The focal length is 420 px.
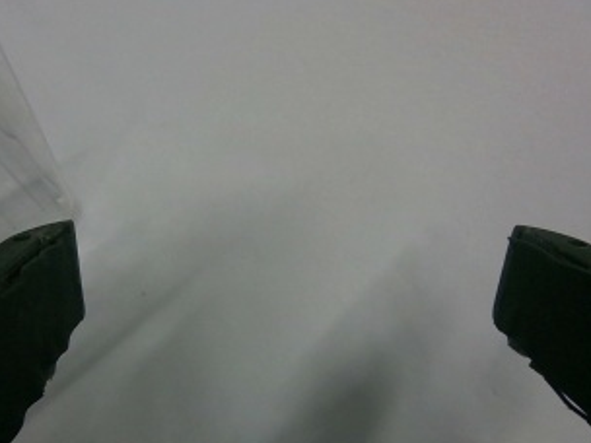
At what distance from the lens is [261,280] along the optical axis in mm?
131

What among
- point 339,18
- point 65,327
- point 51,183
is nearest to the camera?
point 65,327

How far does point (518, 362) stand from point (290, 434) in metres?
0.072

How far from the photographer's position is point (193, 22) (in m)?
0.193

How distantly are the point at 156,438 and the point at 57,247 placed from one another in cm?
5.8

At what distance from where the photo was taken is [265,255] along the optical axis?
136mm

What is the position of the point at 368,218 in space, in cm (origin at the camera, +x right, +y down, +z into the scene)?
(2.5, -0.1, 15.0)

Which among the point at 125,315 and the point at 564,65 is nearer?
the point at 125,315

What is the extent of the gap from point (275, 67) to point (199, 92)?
37mm

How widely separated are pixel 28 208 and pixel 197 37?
10.7cm

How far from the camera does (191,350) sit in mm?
116

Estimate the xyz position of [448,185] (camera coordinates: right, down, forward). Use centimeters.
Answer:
(5.6, -1.3, 16.5)

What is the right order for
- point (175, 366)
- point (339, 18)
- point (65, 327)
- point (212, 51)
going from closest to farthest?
point (65, 327)
point (175, 366)
point (212, 51)
point (339, 18)

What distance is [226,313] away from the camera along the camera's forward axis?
0.124 meters

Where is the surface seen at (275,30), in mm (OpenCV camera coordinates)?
(-10, -90, 199)

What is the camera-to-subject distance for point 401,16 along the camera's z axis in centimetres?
22.0

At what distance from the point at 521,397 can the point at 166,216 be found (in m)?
0.119

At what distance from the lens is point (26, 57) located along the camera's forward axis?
164 mm

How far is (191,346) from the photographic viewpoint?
4.60 inches

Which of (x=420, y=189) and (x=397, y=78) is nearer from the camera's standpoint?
(x=420, y=189)

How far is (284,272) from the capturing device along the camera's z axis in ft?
0.439

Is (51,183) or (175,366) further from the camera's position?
(51,183)

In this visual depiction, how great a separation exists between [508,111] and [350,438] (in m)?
0.153
